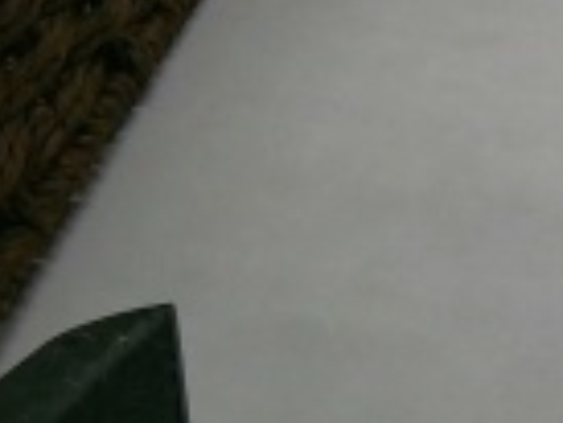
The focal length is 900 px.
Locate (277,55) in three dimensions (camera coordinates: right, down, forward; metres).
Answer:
(0.000, -0.042, 0.252)

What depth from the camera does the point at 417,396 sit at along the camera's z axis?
0.17 m

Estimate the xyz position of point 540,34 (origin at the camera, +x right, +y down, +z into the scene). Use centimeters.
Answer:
(7.2, -5.0, 24.4)

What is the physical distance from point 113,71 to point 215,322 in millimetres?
73

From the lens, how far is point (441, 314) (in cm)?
18.6

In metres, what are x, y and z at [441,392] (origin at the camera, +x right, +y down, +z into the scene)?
(0.031, 0.036, 0.174)

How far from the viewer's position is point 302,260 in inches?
7.96

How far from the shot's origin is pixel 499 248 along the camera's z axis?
0.642 feet

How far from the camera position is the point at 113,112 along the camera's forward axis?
229 mm

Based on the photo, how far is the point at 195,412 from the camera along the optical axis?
0.594ft

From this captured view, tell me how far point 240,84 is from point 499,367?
0.11 metres

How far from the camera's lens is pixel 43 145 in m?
0.21

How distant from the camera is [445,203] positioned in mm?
207

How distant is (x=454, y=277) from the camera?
0.631 ft
